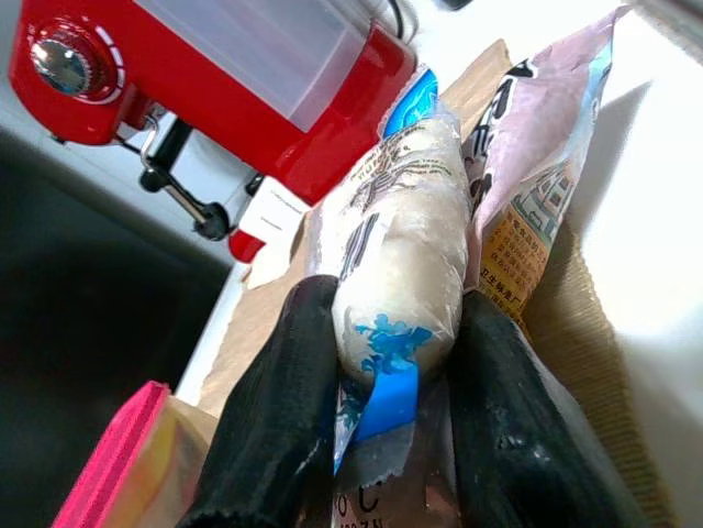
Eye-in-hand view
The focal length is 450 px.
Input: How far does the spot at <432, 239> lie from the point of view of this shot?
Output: 3.0 in
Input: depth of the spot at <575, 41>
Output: 5.1 in
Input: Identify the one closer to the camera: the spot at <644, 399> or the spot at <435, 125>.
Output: The spot at <644, 399>
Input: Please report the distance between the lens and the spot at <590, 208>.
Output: 5.1 in
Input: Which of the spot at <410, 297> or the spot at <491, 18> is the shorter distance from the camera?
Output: The spot at <410, 297>
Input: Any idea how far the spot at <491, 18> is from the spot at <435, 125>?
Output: 9.6 in
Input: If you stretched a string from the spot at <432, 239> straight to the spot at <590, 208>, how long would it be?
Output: 3.1 in
